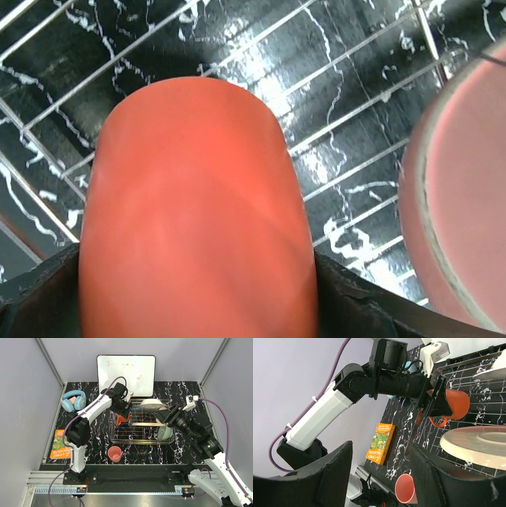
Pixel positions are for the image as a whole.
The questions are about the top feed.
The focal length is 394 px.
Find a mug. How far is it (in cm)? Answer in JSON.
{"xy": [198, 259], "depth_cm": 9.4}
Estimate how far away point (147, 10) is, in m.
0.200
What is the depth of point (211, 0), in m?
0.200
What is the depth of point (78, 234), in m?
0.251
